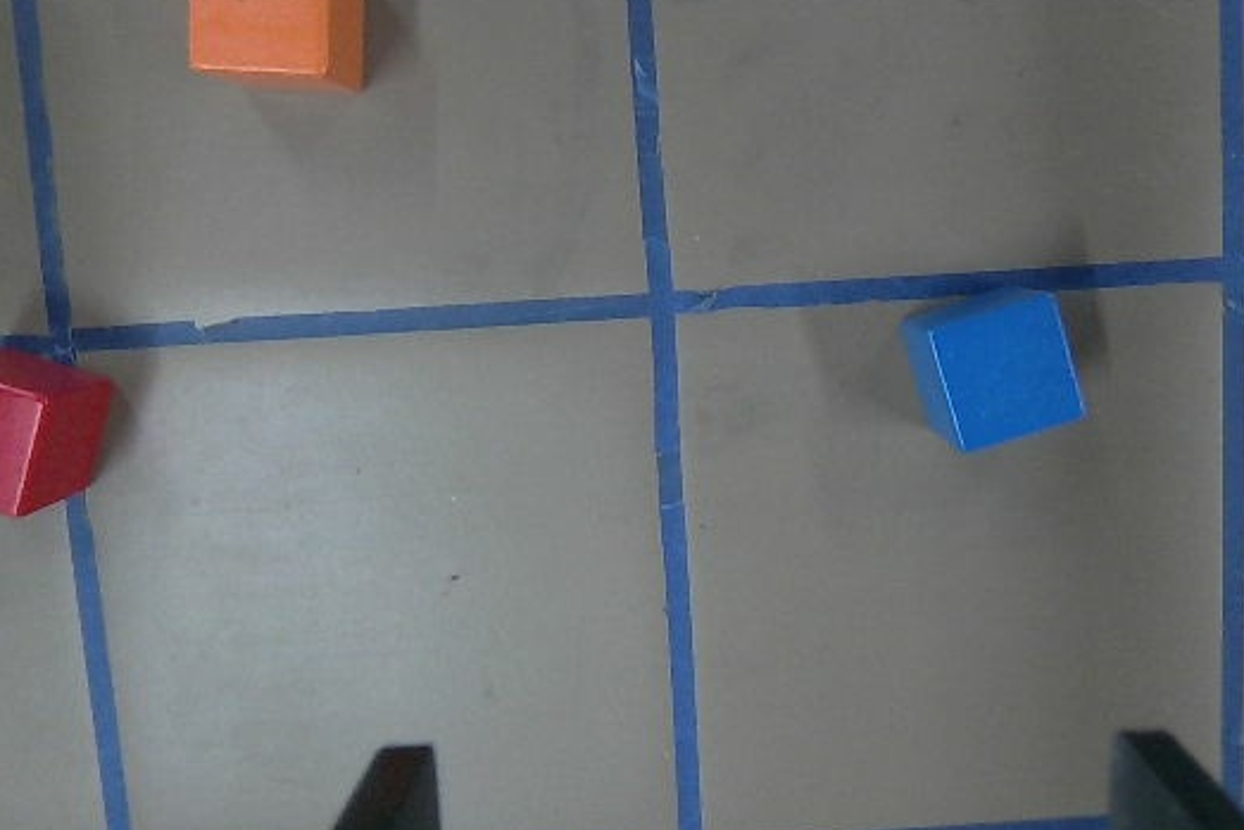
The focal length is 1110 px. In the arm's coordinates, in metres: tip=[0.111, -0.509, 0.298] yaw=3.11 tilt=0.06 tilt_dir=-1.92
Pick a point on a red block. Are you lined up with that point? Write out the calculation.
Red block: pixel (10, 422)
Spot straight below the gripper: (702, 465)
Error right in the picture ≈ -0.256 m
Error up in the picture ≈ 0.030 m
Picture right, in the arm's axes = (cos(yaw), sin(yaw)) = (cos(3.11), sin(3.11)) = (-1.000, 0.032)
Picture up, in the arm's axes = (-sin(yaw), cos(yaw)) = (-0.032, -1.000)
Move = error right × picture right + error up × picture up = -0.256 × (-1.000, 0.032) + 0.030 × (-0.032, -1.000) = (0.255, -0.038) m
New position = tip + move = (0.111, -0.509) + (0.255, -0.038) = (0.366, -0.547) m
Distance to move = √(0.255² + (-0.038)²) = 0.258 m
Lined up (within 0.02 m)? 0.258 ≥ 0.02, so no
